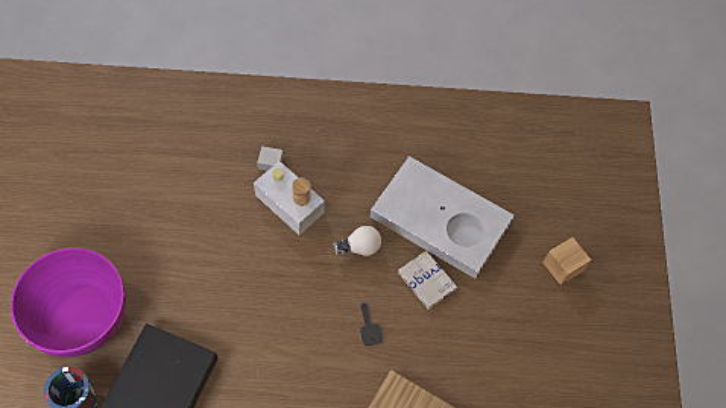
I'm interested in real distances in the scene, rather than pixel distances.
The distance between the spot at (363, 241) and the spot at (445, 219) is 106 millimetres.
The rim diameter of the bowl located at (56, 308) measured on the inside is 118 millimetres.
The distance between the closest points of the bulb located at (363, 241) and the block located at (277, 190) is 42 millimetres.
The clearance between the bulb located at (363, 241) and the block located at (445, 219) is 19 millimetres.
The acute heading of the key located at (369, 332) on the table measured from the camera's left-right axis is 77°.
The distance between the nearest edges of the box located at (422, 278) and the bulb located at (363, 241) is 33 millimetres.
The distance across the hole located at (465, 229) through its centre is 44 millimetres.
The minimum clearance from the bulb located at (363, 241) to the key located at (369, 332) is 56 millimetres.
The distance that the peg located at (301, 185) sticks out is 31 millimetres.
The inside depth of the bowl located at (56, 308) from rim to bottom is 54 millimetres.
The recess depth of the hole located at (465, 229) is 11 millimetres.
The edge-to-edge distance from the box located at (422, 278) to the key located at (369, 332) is 54 millimetres.
